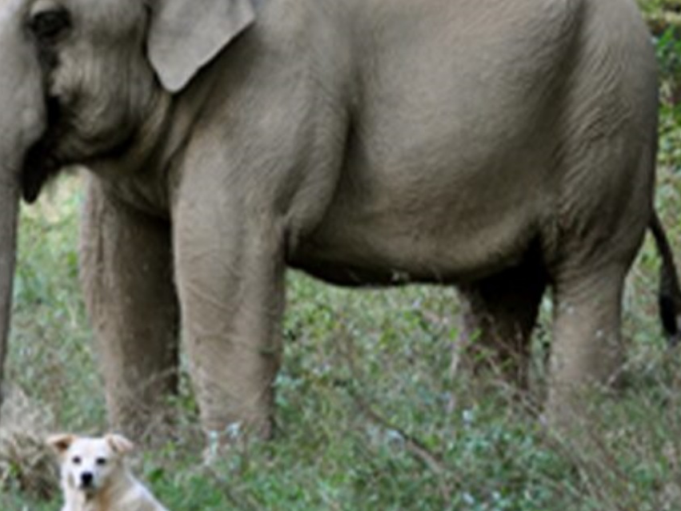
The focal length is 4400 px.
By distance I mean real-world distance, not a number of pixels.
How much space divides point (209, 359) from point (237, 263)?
1.34 feet

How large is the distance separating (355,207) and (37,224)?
11023mm

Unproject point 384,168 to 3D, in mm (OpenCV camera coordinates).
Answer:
(168, -331, 16753)

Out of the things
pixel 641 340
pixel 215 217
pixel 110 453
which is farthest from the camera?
pixel 641 340

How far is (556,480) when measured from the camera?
1436 cm

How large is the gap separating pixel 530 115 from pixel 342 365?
129 centimetres

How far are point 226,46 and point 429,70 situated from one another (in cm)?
129

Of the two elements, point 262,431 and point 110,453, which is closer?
point 110,453

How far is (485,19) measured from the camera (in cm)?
1702

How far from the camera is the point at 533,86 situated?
17.3 meters

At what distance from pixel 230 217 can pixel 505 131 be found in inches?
68.9

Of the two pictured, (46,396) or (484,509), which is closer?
(484,509)

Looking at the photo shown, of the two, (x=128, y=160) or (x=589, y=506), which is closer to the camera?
(x=589, y=506)

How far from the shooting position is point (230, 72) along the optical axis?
52.1ft

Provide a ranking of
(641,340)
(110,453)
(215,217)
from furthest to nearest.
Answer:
(641,340) > (215,217) > (110,453)

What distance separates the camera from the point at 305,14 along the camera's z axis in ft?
52.6

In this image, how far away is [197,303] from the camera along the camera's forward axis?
1588 cm

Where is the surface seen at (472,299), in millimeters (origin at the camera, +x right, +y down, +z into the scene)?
(584, 196, 19467)

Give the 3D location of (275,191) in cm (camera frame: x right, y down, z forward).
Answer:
(-23, -23, 1584)

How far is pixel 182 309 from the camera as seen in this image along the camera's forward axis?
16557 mm

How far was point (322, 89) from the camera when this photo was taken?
52.5 feet

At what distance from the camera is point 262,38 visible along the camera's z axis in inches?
626

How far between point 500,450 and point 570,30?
3.38 m
